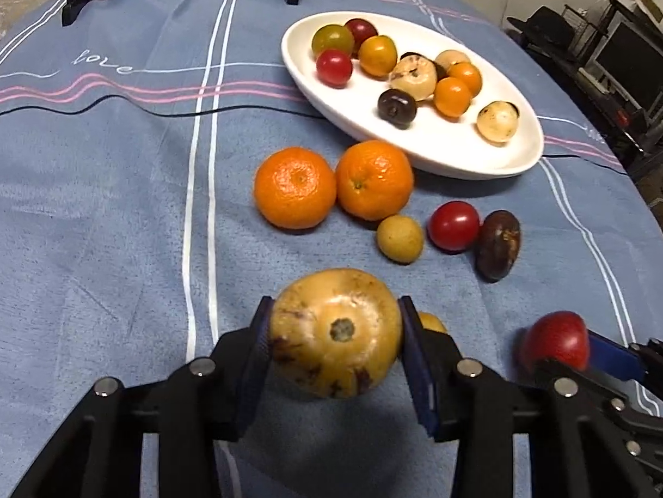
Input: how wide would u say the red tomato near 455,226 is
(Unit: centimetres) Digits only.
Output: 3.0
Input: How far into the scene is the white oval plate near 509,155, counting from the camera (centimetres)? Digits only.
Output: 26.7
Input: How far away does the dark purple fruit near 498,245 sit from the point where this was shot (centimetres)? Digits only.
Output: 17.4
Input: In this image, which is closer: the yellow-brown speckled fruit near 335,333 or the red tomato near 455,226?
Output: yellow-brown speckled fruit
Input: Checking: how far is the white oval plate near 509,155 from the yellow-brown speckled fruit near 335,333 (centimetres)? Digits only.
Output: 24.8
